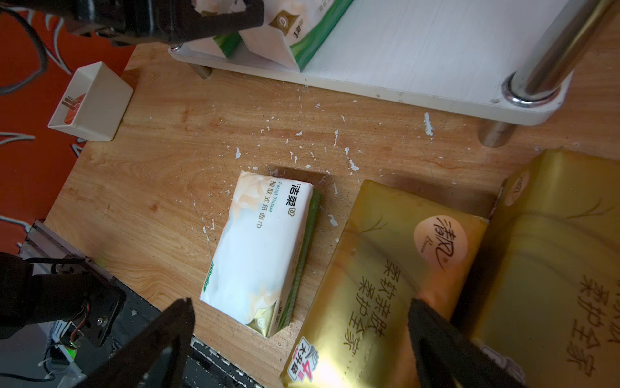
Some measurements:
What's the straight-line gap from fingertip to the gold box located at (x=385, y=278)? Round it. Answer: around 7 centimeters
